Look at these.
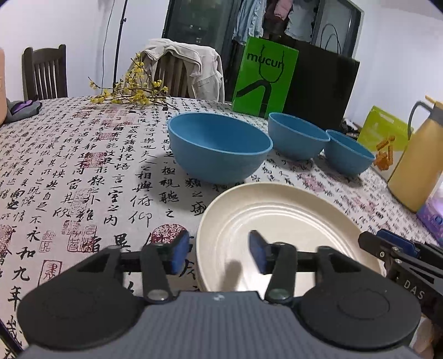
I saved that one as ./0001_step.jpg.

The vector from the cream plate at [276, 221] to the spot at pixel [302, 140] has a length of 22.8 cm.
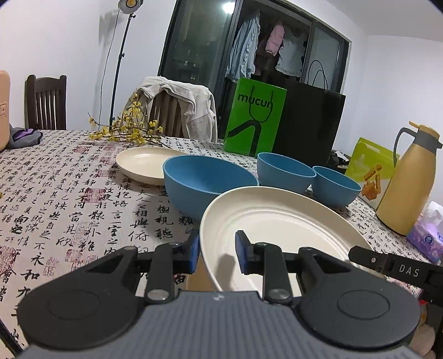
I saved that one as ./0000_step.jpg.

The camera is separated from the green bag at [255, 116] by 69.9 cm.
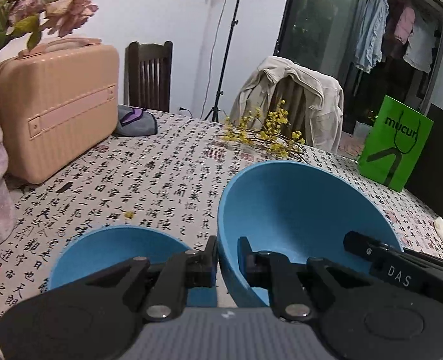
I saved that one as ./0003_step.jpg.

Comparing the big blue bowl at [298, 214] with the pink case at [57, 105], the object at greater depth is the pink case.
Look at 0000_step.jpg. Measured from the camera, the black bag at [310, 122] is 72.4 cm away.
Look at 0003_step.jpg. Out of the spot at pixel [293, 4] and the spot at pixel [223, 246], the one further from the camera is the spot at pixel [293, 4].
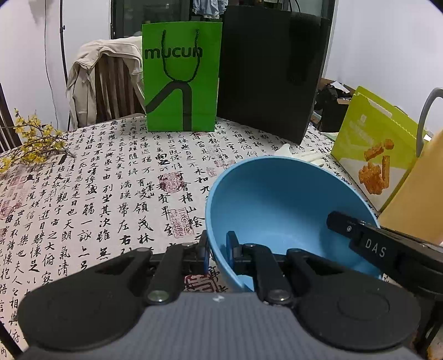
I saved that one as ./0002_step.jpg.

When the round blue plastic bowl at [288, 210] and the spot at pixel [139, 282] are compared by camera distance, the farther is the round blue plastic bowl at [288, 210].
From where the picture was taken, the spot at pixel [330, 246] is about 18.0 cm away.
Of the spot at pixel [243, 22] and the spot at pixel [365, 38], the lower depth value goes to the spot at pixel [243, 22].
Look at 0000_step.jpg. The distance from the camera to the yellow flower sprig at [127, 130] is 60.1 cm.
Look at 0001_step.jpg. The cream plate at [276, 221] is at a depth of 22.4 cm.
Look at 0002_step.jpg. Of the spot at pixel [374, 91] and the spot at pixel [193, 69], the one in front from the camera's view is the spot at pixel [193, 69].
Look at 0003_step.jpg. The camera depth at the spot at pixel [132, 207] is 38.7 cm.
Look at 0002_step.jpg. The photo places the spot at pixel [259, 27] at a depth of 38.3 cm.
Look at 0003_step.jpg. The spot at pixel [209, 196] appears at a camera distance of 45.7 cm.
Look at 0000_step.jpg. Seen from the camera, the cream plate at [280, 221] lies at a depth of 22.9 cm.
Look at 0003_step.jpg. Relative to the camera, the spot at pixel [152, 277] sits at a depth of 8.5 cm.
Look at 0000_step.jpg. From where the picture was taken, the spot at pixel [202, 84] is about 205.1 cm away.
